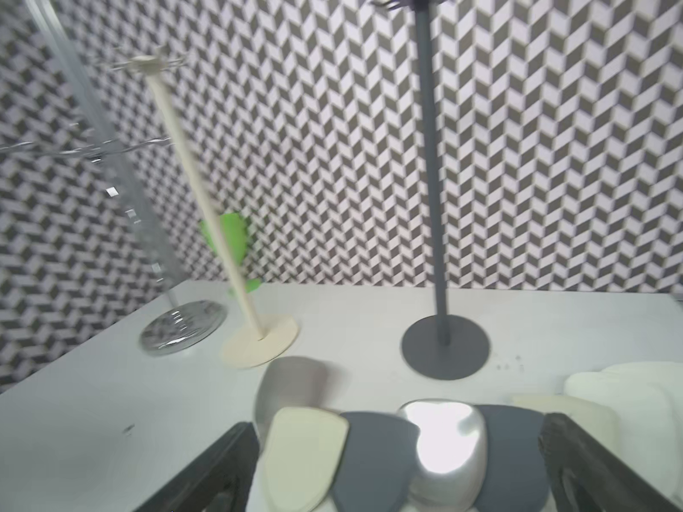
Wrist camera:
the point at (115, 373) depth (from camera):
52.7 cm
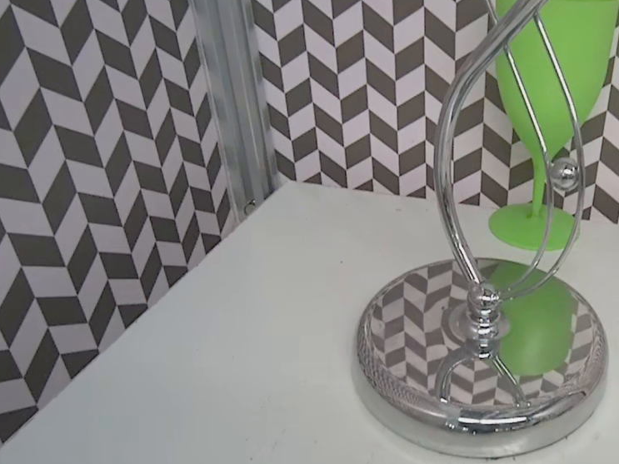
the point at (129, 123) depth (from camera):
52.2 cm
